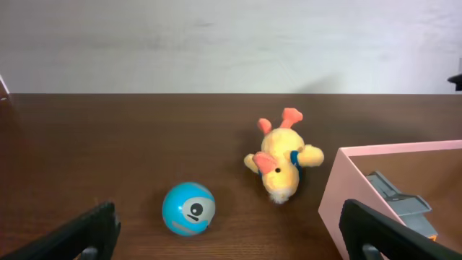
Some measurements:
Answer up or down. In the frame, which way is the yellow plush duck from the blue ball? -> Up.
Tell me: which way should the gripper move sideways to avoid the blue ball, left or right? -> Right.
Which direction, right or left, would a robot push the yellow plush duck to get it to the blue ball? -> Left.
